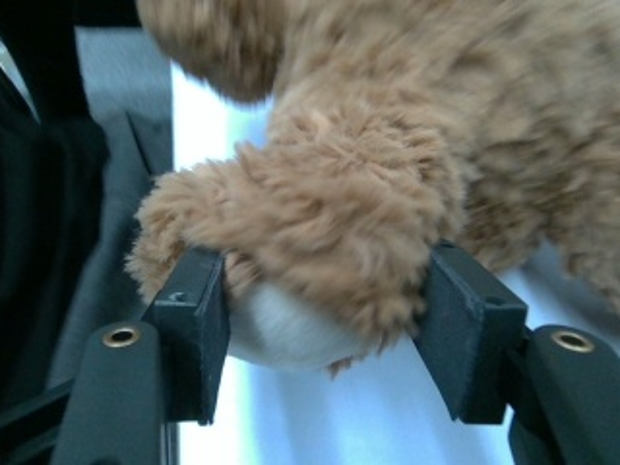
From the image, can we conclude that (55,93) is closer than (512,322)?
No

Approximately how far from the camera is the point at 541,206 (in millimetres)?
172

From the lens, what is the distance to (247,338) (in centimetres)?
9.5

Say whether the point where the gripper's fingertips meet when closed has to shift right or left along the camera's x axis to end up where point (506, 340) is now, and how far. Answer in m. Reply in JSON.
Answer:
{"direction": "right", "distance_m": 0.034}

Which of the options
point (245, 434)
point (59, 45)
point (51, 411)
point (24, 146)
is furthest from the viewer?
point (59, 45)

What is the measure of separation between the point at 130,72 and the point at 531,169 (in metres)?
1.552

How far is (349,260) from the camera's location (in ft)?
0.292

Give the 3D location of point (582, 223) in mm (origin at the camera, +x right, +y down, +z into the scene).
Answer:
(104, -3, 169)

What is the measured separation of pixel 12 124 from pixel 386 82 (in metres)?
0.325

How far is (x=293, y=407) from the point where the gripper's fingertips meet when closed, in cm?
8.7

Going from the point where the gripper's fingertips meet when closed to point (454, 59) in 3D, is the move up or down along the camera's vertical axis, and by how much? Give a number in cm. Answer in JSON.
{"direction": "up", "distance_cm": 5.3}

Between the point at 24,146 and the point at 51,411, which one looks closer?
the point at 51,411

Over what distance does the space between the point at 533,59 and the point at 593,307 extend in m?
0.132

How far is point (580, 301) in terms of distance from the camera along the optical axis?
0.690 feet

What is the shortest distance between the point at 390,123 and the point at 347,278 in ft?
0.136

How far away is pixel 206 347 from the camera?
0.242ft

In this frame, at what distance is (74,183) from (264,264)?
0.978 feet

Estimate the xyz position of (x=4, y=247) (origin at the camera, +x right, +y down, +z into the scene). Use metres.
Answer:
(-0.196, 0.009, 0.255)

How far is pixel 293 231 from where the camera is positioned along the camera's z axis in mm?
88

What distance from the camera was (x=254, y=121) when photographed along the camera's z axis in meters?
0.258

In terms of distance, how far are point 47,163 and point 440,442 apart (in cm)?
32.1

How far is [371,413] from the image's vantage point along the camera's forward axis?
171 millimetres

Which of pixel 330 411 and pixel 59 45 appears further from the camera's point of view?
pixel 59 45

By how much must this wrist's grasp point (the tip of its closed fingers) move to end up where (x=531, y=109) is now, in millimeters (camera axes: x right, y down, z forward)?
(71, -46, 28)

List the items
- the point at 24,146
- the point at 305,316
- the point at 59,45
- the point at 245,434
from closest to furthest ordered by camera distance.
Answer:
1. the point at 305,316
2. the point at 245,434
3. the point at 24,146
4. the point at 59,45

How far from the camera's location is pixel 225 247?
0.091m

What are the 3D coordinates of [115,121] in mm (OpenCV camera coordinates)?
(-196, -112, 410)
